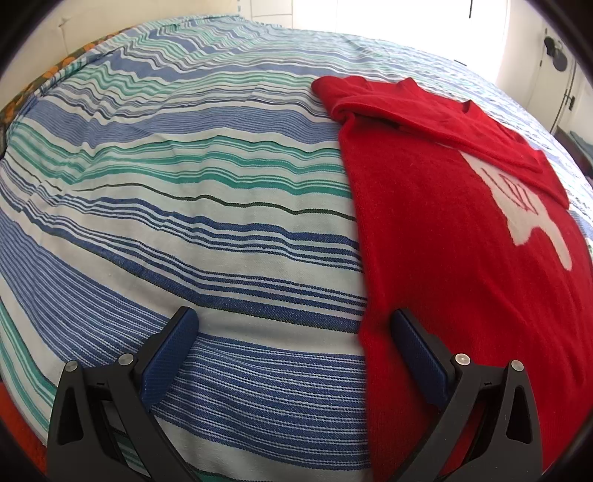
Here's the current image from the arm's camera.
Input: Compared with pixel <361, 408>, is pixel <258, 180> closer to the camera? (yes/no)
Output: No
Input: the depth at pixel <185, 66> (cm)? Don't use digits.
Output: Thirty-four centimetres
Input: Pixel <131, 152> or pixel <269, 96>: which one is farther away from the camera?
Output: Pixel <269, 96>
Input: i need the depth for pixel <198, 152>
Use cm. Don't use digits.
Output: Sixteen centimetres
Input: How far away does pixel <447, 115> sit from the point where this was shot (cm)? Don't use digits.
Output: Twenty-one centimetres
